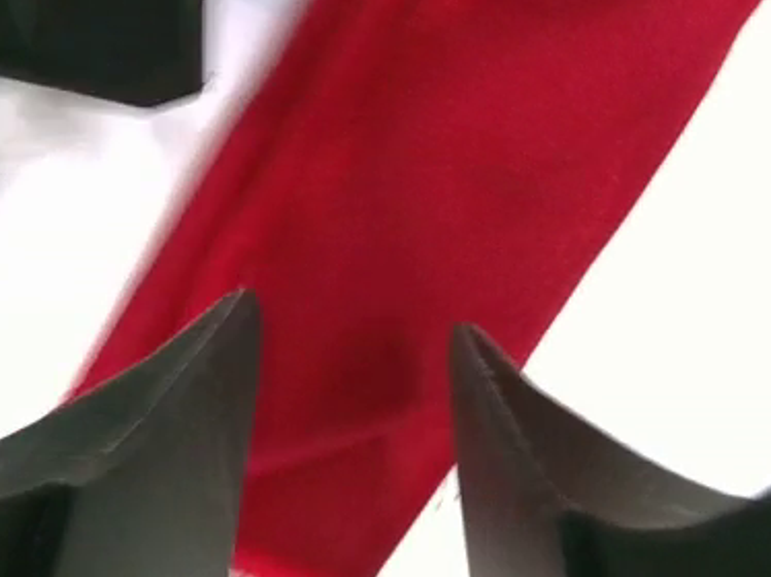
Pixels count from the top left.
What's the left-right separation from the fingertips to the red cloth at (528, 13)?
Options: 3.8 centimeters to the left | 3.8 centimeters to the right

3.8 centimeters to the right

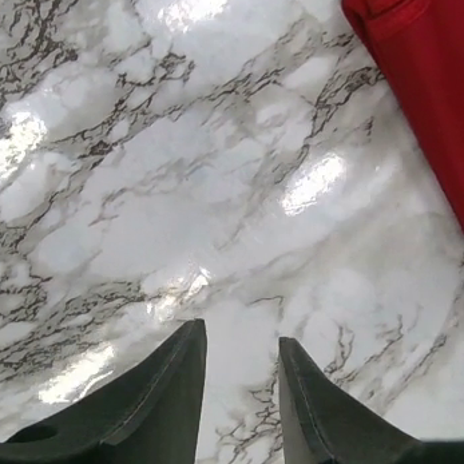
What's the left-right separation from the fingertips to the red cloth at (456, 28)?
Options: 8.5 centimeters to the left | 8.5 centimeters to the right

8.5 centimeters to the right

